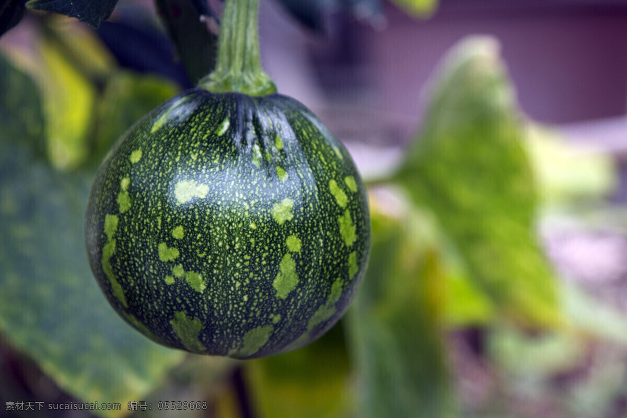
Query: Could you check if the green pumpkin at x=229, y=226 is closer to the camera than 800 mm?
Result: Yes
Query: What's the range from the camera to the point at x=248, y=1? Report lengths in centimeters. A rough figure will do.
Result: 38 cm
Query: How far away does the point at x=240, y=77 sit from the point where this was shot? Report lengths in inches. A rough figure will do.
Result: 15 in
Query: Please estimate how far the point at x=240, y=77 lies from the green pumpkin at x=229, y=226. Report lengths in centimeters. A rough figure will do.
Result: 7 cm
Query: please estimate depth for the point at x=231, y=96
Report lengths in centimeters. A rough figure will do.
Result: 38 cm
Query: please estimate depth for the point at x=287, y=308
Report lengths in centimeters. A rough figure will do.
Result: 36 cm
